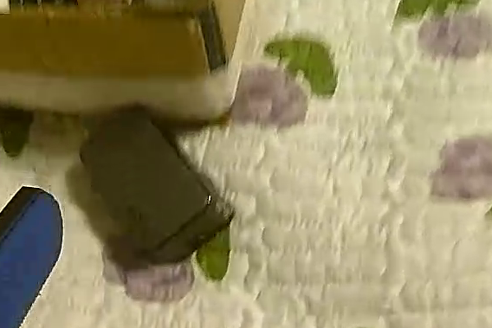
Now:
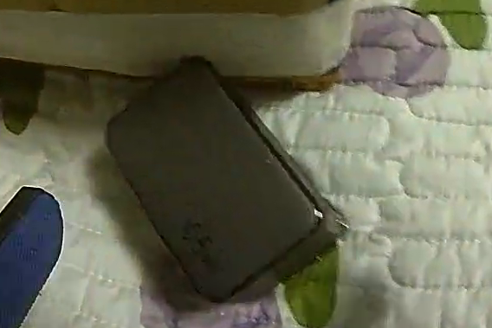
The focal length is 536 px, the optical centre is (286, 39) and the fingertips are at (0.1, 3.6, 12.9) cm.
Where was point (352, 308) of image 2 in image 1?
[239, 265]
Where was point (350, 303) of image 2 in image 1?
[237, 262]
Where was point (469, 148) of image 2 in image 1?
[317, 163]
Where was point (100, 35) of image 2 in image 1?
[75, 91]
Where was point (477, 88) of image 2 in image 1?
[327, 123]
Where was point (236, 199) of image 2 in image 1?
[161, 192]
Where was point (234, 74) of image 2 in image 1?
[161, 117]
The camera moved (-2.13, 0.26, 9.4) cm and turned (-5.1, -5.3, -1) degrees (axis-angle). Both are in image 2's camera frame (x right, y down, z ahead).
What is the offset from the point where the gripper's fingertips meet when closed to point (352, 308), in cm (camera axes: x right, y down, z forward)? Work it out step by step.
In image 1: (239, 265)
Lens distortion: large, but it has little effect on this depth
Without the rotation = (239, 265) rotated by (5.1, 5.3, 1) degrees = (286, 210)
Parallax in y = 210 − 308 = -98 px
Pixels from centre = 210 − 39 = 171 px
Depth = (focal length × move down − pixels from centre × move ahead) / parallax = (536 × 0.26 − 171 × 9.4) / (-98) = (139.36 − 1607.4) / (-98) = -1468.04 / (-98) = 15.0 cm
Right of the camera ≈ 2.1 cm
Down from the camera ≈ 8.3 cm
From the fingertips = (right, down, depth) − fingertips = (2.1, 8.3, 15.0) − (0.1, 3.6, 12.9) = (2.0, 4.7, 2.1) cm
Between the fingers? no
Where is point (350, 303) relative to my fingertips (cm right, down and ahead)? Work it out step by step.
In image 1: (237, 262)
Lens distortion: large, but it has little effect on this depth
Without the rotation = (237, 262) rotated by (5.1, 5.3, 1) degrees = (284, 207)
Parallax in y = 207 − 303 = -96 px
Pixels from centre = 207 − 39 = 168 px
Depth = (focal length × move down − pixels from centre × move ahead) / parallax = (536 × 0.26 − 168 × 9.4) / (-96) = (139.36 − 1579.2) / (-96) = -1439.84 / (-96) = 15.0 cm
Right of the camera ≈ 2.0 cm
Down from the camera ≈ 8.1 cm
From the fingertips = (right, down, depth) − fingertips = (2.0, 8.1, 15.0) − (0.1, 3.6, 12.9) = (1.9, 4.5, 2.1) cm
Between the fingers? no
